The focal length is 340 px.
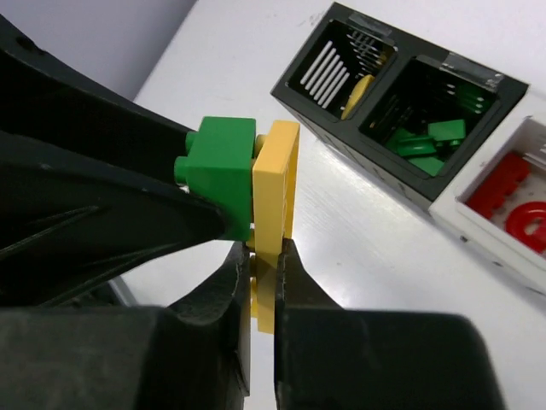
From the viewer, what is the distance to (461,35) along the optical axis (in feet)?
1.269

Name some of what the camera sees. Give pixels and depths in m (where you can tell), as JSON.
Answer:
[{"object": "flat yellow brick", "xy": [278, 184], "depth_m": 0.103}, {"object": "yellow lego", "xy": [358, 90]}, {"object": "green brick", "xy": [220, 175], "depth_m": 0.102}, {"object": "red-filled white bin", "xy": [512, 201], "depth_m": 0.315}, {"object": "green-filled black bin", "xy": [426, 137], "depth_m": 0.324}]

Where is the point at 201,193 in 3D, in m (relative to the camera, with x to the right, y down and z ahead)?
(-0.025, -0.003, 0.106)

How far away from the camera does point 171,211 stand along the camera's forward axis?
0.101 m

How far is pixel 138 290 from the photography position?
0.561 metres

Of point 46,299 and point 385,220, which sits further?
point 385,220

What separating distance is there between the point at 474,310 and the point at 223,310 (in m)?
0.352

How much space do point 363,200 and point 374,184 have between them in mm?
24

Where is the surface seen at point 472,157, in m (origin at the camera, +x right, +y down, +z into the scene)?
(0.144, -0.034, 0.248)

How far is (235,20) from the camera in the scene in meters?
0.554

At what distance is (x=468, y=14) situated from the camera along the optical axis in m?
0.386

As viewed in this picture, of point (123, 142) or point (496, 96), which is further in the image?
point (496, 96)

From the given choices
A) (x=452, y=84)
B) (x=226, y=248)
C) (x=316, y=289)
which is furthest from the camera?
(x=226, y=248)

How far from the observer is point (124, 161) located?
0.130 metres

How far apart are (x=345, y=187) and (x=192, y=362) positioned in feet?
1.283

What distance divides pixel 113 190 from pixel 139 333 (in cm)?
7.0

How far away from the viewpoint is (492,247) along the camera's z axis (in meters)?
0.232

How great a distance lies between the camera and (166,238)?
0.352 feet
